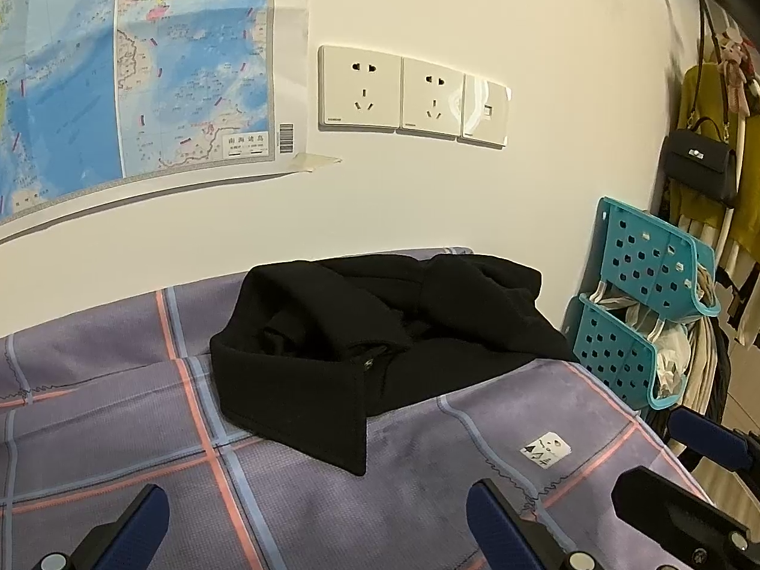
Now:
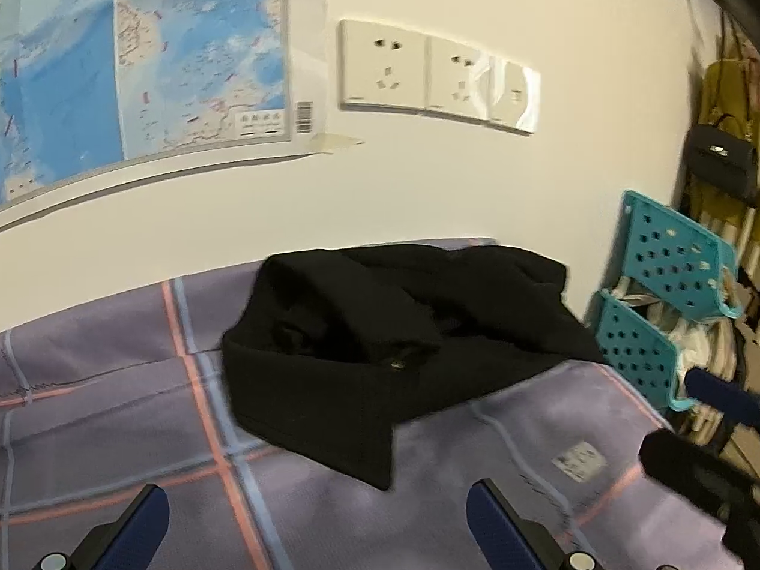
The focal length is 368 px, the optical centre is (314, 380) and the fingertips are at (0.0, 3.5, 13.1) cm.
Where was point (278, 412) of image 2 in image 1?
[262, 407]
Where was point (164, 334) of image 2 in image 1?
[158, 340]
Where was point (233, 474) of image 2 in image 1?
[221, 463]
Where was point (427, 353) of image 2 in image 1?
[396, 353]
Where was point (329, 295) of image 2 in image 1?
[307, 303]
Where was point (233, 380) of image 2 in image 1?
[221, 379]
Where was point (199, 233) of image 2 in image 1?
[190, 246]
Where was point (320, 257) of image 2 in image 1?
[300, 267]
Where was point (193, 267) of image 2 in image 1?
[183, 278]
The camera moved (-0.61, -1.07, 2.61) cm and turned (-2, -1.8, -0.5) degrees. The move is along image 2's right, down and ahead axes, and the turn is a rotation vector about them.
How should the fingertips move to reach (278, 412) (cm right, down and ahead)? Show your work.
Same point in image 1: (262, 407)
Lens distortion: small
With the camera's turn undone = (262, 407) rotated by (2, 1.8, 0.5) degrees = (274, 394)
Parallax in y = 394 - 412 = -18 px
Pixels from centre = 394 - 380 = 14 px
Depth = (focal length * move down - pixels from centre * move ahead) / parallax = (368 * (-1.07) - 14 * 2.61) / (-18) = (-393.76 - 36.54) / (-18) = -430.3 / (-18) = 23.9 cm
Right of the camera = (x - centre x) * depth / focal length = (278 - 314) * 23.9 / 368 = -2.3 cm
Down from the camera = (y - centre y) * depth / focal length = (412 - 380) * 23.9 / 368 = 2.1 cm
From the fingertips = (right, down, depth) - fingertips = (-2.3, 2.1, 23.9) - (0.0, 3.5, 13.1) = (-2.3, -1.4, 10.8) cm
Is that point where the fingertips would close? no
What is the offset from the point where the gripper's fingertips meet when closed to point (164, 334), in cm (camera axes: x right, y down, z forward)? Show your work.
Same point in image 1: (158, 340)
Lens distortion: small
With the camera's turn undone = (158, 340) rotated by (2, 1.8, 0.5) degrees = (171, 326)
Parallax in y = 326 - 334 = -8 px, too small to triangulate
Depth ≈ 32.0 cm
Right of the camera ≈ -13.9 cm
Down from the camera ≈ -4.3 cm
From the fingertips = (right, down, depth) - fingertips = (-13.9, -4.3, 32.0) - (0.0, 3.5, 13.1) = (-13.9, -7.8, 18.9) cm
Is that point where the fingertips would close? no
